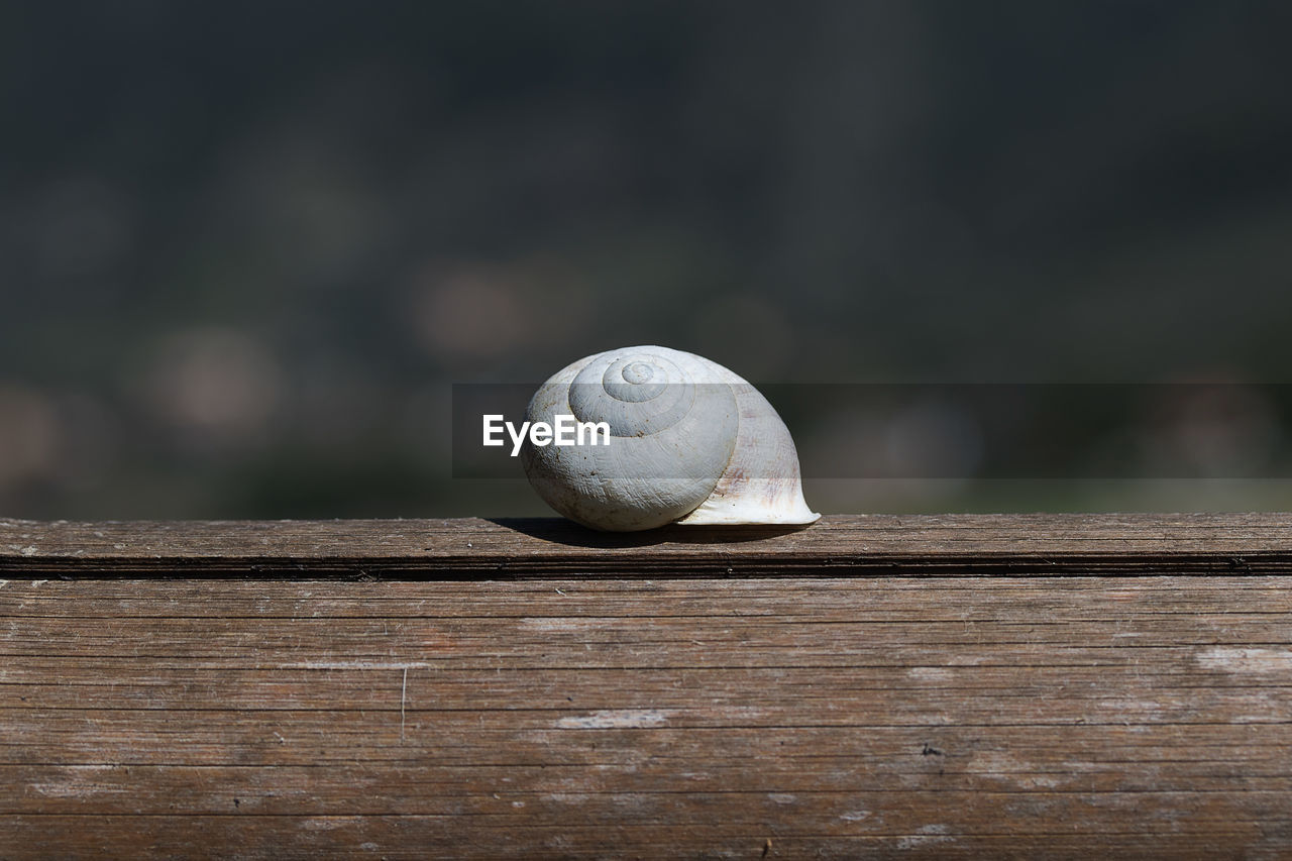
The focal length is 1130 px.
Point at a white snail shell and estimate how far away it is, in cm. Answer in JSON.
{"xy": [664, 445], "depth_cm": 11.5}
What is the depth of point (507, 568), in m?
0.11
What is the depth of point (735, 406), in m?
0.12
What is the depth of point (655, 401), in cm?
11.7
